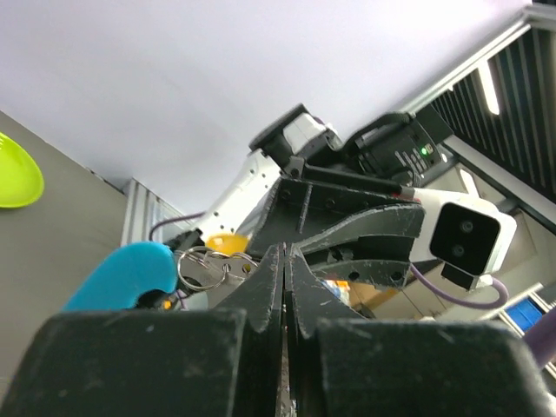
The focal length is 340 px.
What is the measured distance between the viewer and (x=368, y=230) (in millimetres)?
208

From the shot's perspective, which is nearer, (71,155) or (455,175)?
(71,155)

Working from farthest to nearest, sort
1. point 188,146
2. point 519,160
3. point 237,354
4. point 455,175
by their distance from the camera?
1. point 455,175
2. point 519,160
3. point 188,146
4. point 237,354

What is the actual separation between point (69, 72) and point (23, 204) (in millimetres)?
274

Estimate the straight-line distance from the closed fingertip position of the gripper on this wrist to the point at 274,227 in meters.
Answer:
0.050

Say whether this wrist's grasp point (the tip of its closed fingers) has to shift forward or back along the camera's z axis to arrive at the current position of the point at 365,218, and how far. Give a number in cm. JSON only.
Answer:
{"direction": "forward", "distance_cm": 5.6}

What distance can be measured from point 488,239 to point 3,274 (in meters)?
0.490

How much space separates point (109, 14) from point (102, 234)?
368 millimetres

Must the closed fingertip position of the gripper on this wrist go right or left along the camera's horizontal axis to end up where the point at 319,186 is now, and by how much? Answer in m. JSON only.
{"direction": "right", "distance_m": 0.023}

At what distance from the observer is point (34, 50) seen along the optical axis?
1.842 ft

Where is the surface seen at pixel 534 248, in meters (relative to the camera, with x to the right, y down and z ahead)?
(2.889, 0.447, 3.842)

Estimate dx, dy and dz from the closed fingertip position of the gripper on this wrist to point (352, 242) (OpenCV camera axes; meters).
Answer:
(0.044, 0.002, 0.068)

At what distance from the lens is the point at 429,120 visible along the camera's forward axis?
3.000 ft

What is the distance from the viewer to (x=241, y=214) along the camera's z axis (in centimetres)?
55.5

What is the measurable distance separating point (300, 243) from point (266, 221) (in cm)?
3.0

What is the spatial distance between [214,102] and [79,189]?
30.6 cm

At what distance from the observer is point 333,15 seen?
66.4cm

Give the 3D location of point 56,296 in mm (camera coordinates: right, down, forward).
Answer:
(-288, 112, 428)

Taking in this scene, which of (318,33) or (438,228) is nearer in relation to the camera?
(438,228)

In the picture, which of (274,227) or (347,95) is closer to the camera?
(274,227)

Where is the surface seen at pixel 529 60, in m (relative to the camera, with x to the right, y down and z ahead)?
(2.147, -1.292, 2.917)

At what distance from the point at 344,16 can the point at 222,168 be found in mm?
417

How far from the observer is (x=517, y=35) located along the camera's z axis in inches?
31.61

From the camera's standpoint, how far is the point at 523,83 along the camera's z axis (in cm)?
310.7

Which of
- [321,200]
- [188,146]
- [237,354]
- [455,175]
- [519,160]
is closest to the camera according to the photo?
[237,354]

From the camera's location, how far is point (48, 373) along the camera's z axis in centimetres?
3.1

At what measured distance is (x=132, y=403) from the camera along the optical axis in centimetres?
2.9
